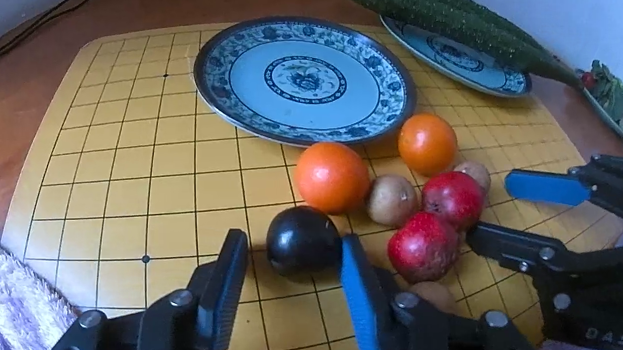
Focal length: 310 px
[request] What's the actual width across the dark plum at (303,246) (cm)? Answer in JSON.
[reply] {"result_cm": 2.8}
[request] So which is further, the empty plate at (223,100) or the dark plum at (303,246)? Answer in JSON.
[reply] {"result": "empty plate"}
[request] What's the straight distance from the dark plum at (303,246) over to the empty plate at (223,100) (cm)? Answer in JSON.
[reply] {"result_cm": 10.4}
